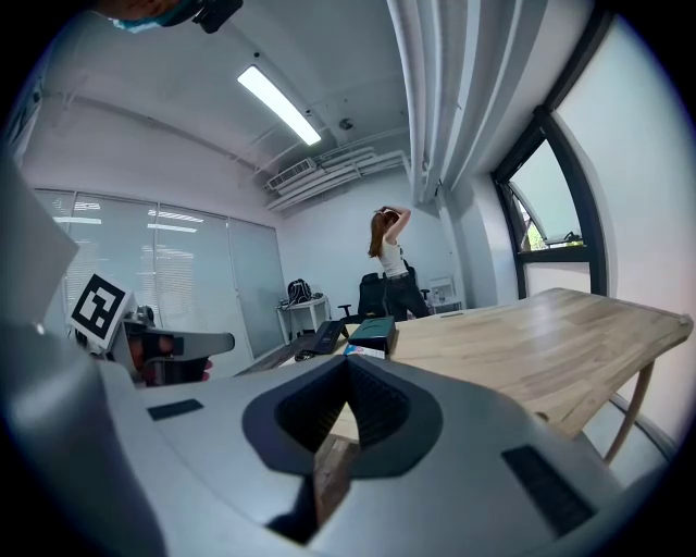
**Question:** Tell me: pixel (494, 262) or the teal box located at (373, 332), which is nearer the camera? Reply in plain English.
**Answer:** The teal box located at (373, 332) is closer to the camera.

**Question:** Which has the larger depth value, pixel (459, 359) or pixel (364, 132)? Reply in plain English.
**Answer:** Pixel (364, 132) is more distant.

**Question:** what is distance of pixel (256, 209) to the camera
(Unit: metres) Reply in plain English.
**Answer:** 2.84 m, roughly.

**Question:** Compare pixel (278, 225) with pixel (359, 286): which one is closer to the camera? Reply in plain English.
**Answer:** Pixel (359, 286), I think.

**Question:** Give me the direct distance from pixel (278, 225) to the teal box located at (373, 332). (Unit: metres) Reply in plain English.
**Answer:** Approximately 3.44 m.

